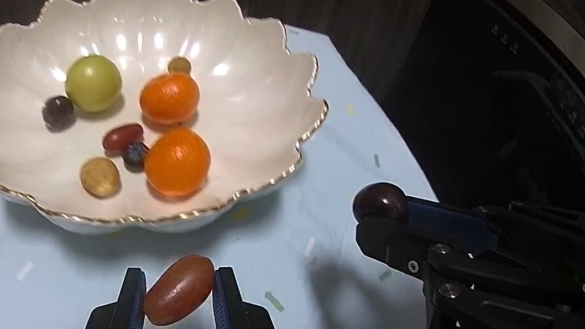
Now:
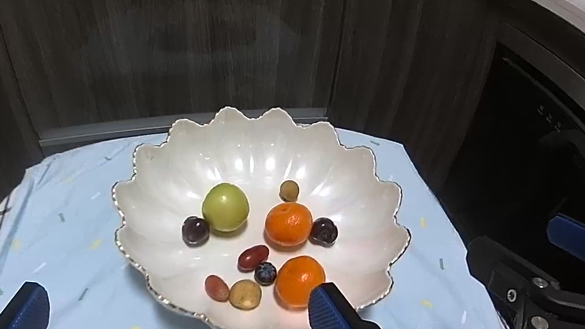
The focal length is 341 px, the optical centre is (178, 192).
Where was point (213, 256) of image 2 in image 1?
[78, 141]
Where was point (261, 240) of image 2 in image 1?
[137, 119]
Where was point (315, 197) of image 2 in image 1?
[215, 78]
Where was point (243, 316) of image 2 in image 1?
[102, 206]
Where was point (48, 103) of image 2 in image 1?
out of view
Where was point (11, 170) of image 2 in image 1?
out of view
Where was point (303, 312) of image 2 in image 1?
[183, 203]
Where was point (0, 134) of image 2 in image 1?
out of view
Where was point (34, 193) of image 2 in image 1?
out of view
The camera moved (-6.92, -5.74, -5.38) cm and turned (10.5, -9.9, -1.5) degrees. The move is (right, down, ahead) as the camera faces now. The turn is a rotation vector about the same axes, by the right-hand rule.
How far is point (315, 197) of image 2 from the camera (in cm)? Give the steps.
Match in image 1: (215, 78)
Lens distortion: too large to triangulate
Depth by eye ≈ 37.7 cm
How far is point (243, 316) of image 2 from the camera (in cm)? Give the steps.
Match in image 1: (102, 206)
Lens distortion: too large to triangulate
Depth by eye ≈ 27.8 cm
